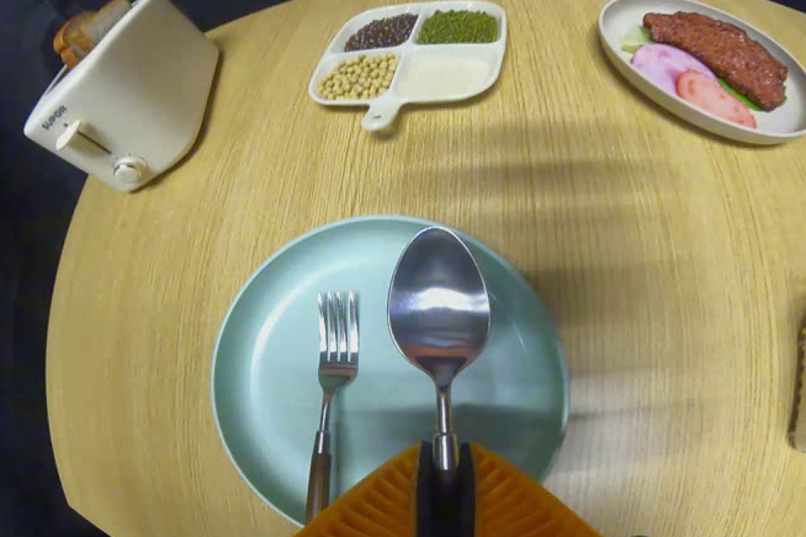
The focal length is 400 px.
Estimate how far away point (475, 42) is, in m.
0.283
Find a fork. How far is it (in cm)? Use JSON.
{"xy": [335, 302], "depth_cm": 24.0}
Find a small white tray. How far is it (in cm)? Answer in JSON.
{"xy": [483, 52], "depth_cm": 27.6}
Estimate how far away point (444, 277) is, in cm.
16.4
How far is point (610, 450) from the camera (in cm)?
19.7
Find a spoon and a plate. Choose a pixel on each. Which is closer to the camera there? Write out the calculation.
Spoon: at (440, 308), depth ~ 15.9 cm
Plate: at (512, 388), depth ~ 20.8 cm
Comparison: 15.9 < 20.8
Closer to the camera: spoon
